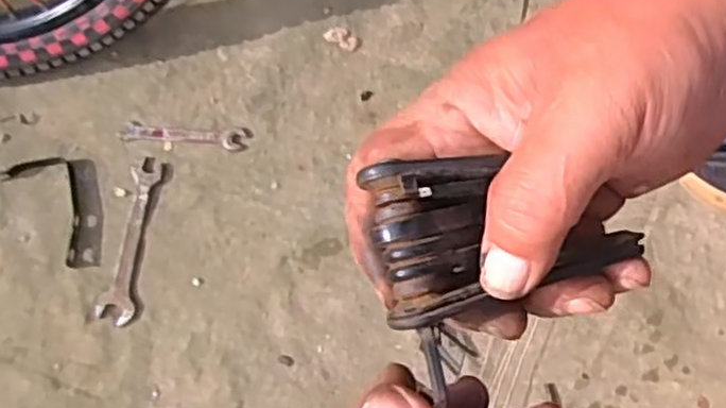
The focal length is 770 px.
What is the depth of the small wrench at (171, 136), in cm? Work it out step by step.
Edge pixels: (120, 134), (250, 140)
True span across the view ≈ 12.3 cm
Apparent span = √((250 - 120)² + (140 - 134)²) = 130 px
Depth = focal length × true span / apparent span = 770 × 12.3 / 130 = 72.9 cm
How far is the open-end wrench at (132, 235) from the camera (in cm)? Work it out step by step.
Edge pixels: (157, 159), (113, 323)
True span across the view ≈ 15.3 cm
Apparent span = √((157 - 113)² + (323 - 159)²) = 170 px
Depth = focal length × true span / apparent span = 770 × 15.3 / 170 = 69.3 cm
